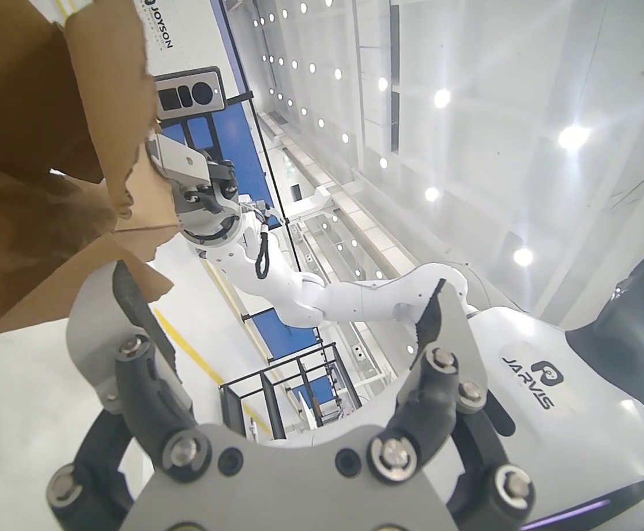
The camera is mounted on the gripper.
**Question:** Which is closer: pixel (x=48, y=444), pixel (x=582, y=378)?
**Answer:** pixel (x=48, y=444)

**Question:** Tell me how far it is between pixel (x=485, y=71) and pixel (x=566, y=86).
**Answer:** 98 centimeters

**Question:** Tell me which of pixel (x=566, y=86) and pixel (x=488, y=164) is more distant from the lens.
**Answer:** pixel (x=488, y=164)

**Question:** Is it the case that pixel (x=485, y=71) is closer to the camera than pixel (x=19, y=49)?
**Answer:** no

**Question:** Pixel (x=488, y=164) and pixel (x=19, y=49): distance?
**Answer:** 492 centimeters

